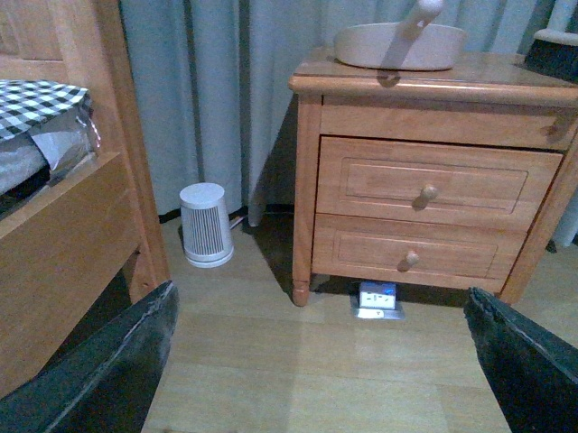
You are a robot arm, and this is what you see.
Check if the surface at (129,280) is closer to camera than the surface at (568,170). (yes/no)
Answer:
no
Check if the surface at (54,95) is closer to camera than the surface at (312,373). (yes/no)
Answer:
yes
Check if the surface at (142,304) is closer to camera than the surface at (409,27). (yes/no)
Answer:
yes
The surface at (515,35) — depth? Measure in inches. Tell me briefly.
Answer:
Its depth is about 28.1 in.
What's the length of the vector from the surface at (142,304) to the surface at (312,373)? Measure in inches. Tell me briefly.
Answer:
Around 25.1 in, point to point.
